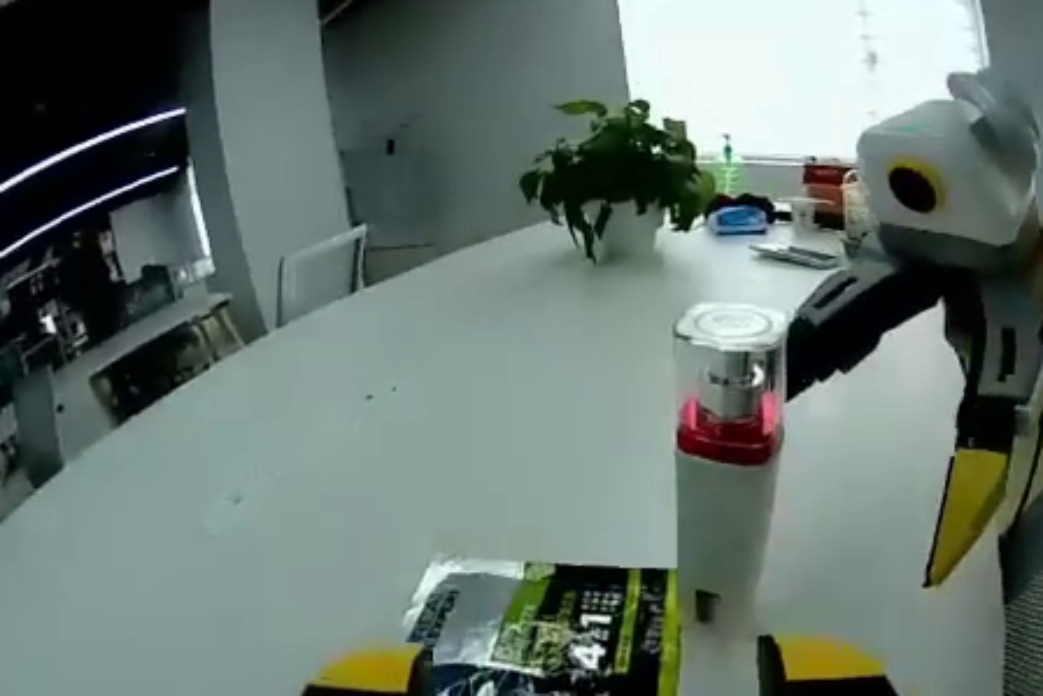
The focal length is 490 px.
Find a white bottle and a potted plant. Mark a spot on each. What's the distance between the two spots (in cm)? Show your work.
White bottle: pixel (729, 348), depth: about 15.3 cm
Potted plant: pixel (611, 185), depth: about 82.8 cm
Difference across the image: about 40.3 cm
Depth difference = 82.8 - 15.3 = 67.5 cm
Straight-line distance = sqrt(difference across the image^2 + depth difference^2) = sqrt(40.3^2 + 67.5^2) = 78.6 cm
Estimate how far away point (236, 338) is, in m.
1.998
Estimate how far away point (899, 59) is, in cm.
144.4
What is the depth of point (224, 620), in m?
0.255
